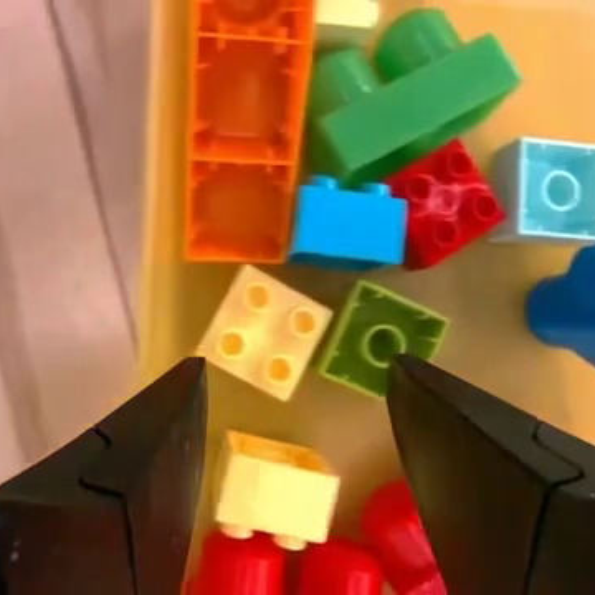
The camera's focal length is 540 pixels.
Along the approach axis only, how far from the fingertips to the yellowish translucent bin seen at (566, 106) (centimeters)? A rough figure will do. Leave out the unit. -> 12
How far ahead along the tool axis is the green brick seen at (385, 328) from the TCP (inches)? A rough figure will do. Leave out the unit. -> 2
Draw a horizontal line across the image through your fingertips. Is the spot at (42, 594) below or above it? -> Below
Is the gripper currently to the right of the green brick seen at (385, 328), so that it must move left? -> No
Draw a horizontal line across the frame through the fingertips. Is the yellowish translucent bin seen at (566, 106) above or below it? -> Above
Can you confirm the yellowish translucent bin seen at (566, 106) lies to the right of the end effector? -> Yes
